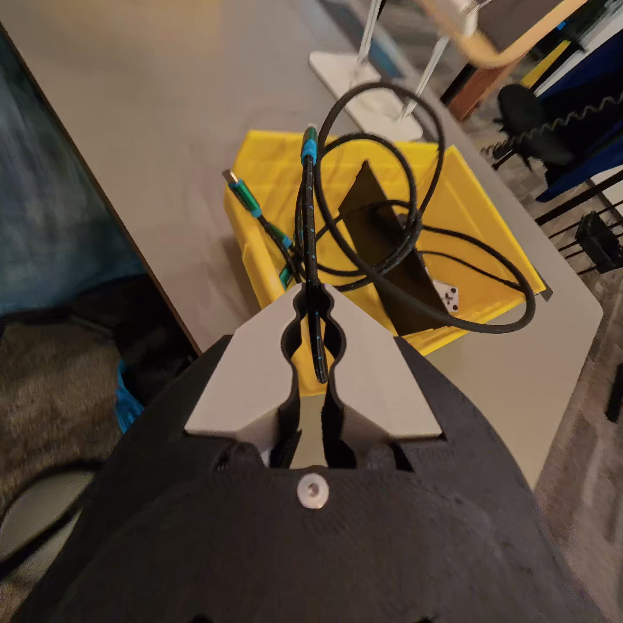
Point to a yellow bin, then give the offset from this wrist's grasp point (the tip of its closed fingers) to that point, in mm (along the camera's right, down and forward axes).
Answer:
(472, 215), offset (203, -106, 178)

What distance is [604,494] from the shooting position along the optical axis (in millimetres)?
1404

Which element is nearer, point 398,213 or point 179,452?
point 179,452

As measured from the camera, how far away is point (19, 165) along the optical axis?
0.842ft

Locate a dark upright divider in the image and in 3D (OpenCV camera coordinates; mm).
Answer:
(381, 232), at (78, -88, 293)

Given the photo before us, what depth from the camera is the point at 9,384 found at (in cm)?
66.6

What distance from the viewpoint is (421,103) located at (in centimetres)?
26.8

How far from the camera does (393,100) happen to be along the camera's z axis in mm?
538

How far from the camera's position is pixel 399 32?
8.599 feet

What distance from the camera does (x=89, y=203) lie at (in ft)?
0.941

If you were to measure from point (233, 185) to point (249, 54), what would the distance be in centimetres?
39.3

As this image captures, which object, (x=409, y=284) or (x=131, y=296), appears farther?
(x=131, y=296)

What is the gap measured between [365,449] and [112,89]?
43.2cm

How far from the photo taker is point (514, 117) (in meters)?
1.378

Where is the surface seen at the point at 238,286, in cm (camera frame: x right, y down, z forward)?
(-7.5, -2.6, 26.7)

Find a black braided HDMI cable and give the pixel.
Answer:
(308,219)

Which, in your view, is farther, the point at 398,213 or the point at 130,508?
the point at 398,213

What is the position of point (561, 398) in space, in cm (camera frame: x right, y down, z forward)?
(39.1, 13.6, 40.8)

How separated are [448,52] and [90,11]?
415.9 cm

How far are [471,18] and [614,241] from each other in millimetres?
2115
